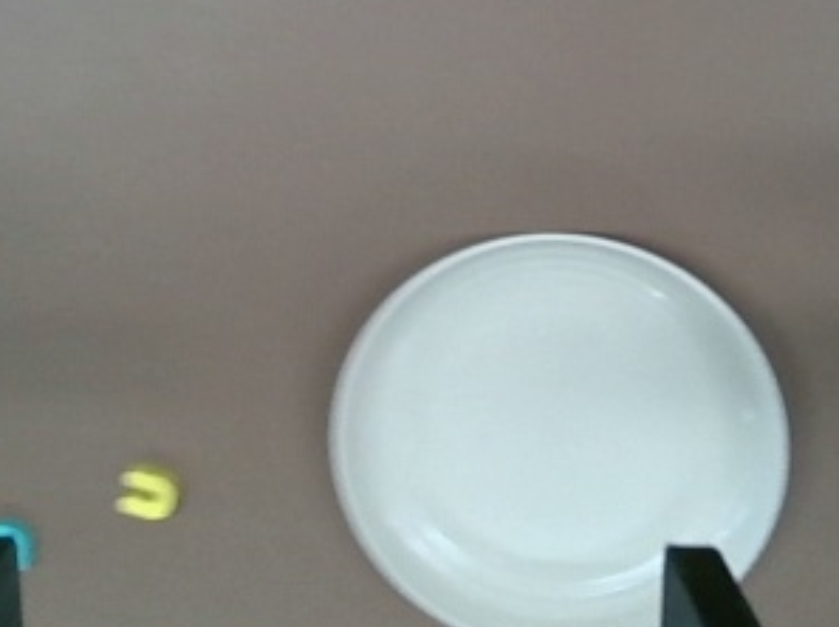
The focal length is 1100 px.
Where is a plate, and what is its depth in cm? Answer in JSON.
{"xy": [557, 408], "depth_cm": 50.0}
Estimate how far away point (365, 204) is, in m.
0.502
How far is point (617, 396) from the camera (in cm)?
49.4
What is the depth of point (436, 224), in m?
0.498
